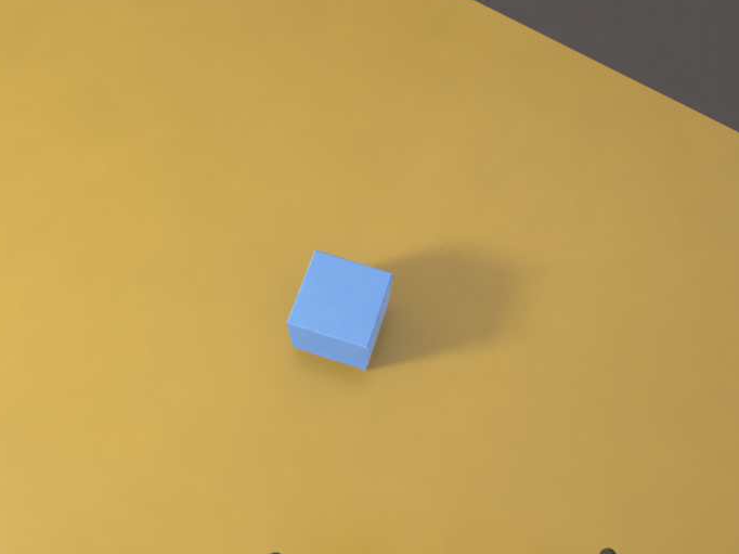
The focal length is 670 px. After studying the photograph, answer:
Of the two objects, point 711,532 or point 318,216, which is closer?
point 711,532

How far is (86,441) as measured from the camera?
0.276 meters

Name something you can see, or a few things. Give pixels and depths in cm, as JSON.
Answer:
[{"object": "block", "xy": [339, 309], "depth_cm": 26.6}]

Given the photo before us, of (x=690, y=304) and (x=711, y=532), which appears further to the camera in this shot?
(x=690, y=304)

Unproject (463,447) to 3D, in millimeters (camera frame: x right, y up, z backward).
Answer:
(39, -71, -280)

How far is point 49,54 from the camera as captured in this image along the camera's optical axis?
35.3 cm

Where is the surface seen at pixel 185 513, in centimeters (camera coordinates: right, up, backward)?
(-7.3, -9.4, -26.7)

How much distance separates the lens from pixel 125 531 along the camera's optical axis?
10.37 inches

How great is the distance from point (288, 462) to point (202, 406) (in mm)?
44

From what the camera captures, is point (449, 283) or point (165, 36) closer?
point (449, 283)

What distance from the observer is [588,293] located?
30.8 centimetres

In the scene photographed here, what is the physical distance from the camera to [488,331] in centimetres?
30.0

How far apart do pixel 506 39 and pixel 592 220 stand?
0.114 metres

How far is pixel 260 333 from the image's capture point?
0.297 metres

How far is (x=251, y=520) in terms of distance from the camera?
26.6 cm

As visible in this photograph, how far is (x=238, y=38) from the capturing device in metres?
0.361

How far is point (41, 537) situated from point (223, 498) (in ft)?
0.235

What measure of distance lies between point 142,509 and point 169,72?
21.7 centimetres
